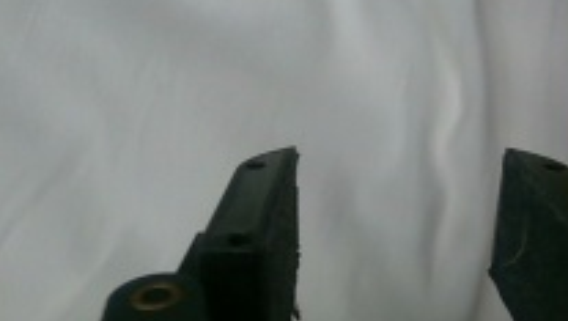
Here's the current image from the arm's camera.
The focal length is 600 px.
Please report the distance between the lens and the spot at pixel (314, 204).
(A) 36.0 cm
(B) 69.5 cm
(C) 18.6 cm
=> (C) 18.6 cm
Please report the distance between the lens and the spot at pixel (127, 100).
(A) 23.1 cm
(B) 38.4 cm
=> (A) 23.1 cm
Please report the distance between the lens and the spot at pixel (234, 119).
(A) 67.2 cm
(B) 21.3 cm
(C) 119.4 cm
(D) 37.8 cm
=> (B) 21.3 cm
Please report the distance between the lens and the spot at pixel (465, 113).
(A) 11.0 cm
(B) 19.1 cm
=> (B) 19.1 cm
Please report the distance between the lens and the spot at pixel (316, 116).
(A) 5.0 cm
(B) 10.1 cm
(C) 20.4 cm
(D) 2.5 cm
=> (C) 20.4 cm
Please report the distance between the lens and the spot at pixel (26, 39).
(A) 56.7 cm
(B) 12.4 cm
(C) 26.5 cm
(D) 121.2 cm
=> (C) 26.5 cm
